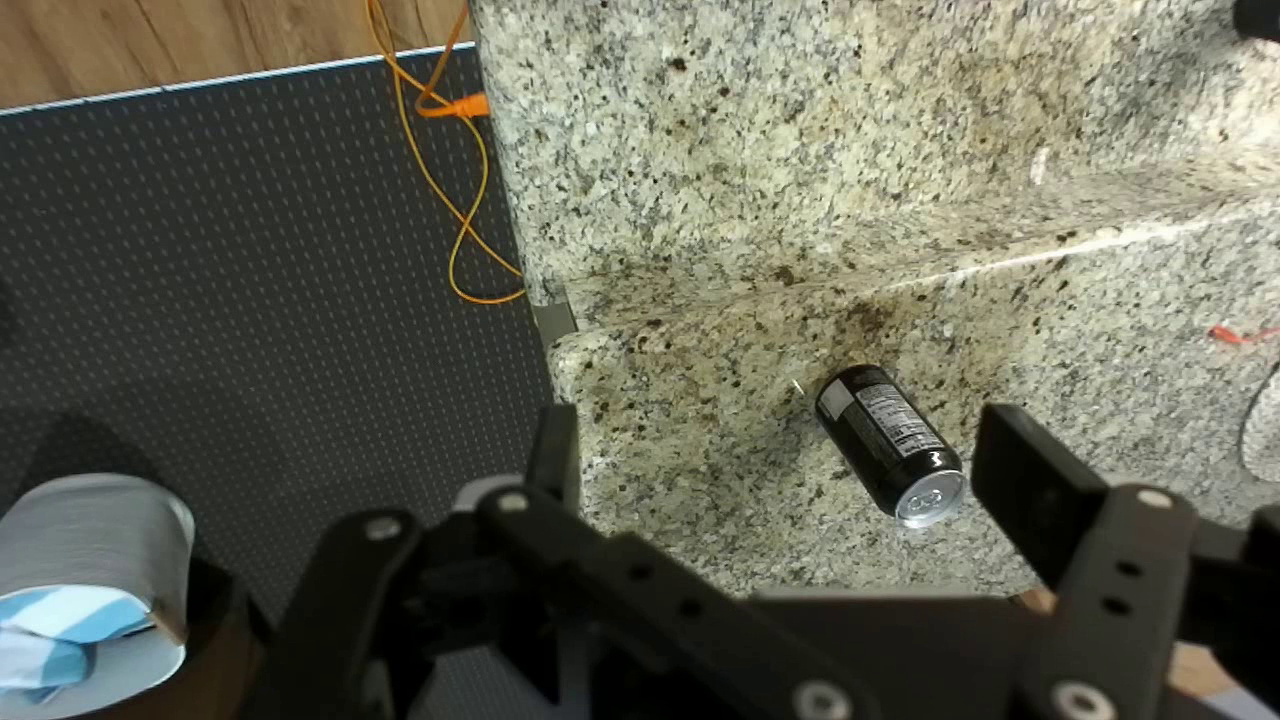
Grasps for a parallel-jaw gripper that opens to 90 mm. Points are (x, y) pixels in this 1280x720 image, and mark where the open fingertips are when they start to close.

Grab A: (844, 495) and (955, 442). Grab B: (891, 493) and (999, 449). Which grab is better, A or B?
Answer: A

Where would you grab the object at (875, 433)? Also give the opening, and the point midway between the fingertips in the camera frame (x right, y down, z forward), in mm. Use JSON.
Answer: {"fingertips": [[856, 501], [956, 431]], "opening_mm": 85, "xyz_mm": [185, 75, 521]}

